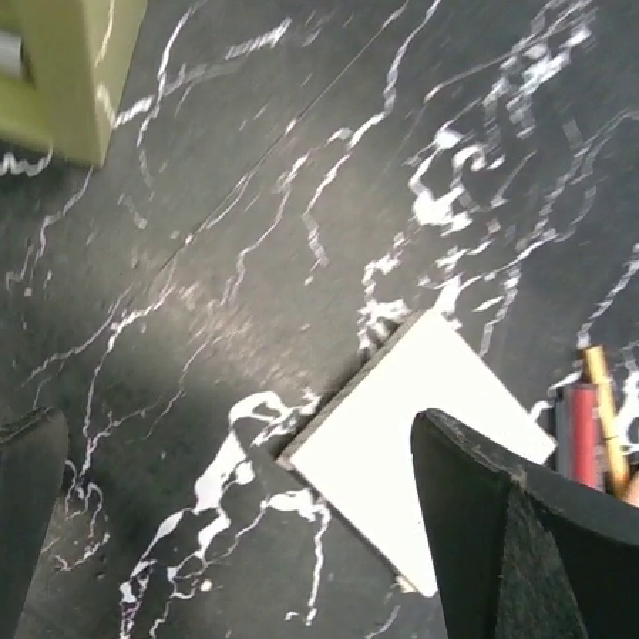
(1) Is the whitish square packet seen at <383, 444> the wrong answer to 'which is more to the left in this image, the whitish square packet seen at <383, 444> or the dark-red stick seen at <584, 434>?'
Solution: no
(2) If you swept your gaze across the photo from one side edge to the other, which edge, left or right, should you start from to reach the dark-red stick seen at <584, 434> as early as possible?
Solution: right
